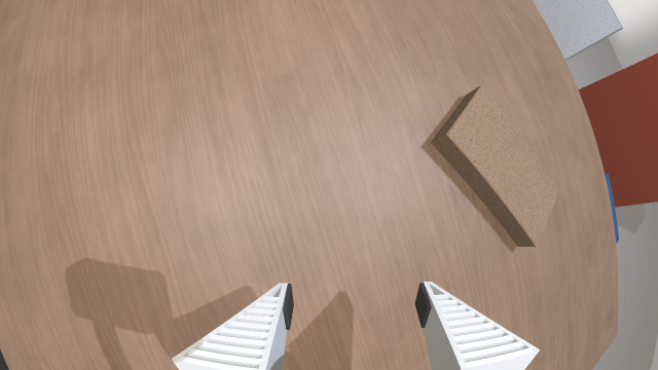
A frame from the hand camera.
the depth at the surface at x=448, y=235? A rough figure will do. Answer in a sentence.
That's 20 centimetres.

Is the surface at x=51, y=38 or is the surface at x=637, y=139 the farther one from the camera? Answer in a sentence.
The surface at x=637, y=139 lies farther out.

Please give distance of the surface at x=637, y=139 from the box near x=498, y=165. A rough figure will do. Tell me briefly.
Estimated: 193 centimetres.

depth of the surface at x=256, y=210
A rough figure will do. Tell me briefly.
18 centimetres, roughly.

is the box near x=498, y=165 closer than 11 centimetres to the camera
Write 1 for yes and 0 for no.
0

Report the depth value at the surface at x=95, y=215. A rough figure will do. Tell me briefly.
About 15 centimetres.

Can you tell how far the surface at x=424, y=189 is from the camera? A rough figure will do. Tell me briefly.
Maybe 20 centimetres.

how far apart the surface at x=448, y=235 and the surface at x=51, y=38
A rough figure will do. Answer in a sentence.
It comes to 38 centimetres.

